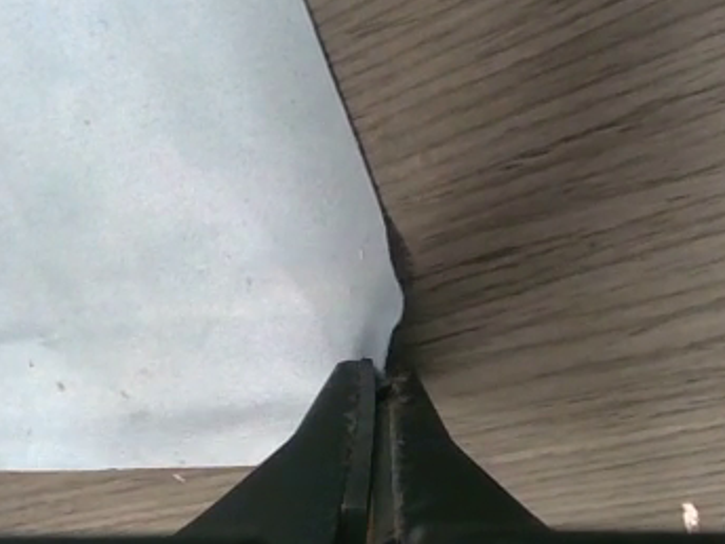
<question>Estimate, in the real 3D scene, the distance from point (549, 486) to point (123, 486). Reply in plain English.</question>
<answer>Somewhere around 9.3 centimetres.</answer>
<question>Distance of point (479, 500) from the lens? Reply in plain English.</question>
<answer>8.8 centimetres.</answer>
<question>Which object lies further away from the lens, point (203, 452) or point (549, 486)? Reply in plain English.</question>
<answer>Point (203, 452) is more distant.</answer>
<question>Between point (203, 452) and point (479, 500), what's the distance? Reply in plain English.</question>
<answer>It comes to 10.3 centimetres.</answer>
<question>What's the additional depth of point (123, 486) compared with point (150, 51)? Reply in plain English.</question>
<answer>I'd say 5.6 centimetres.</answer>
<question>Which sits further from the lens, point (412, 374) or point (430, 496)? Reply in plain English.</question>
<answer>The farther one is point (412, 374).</answer>
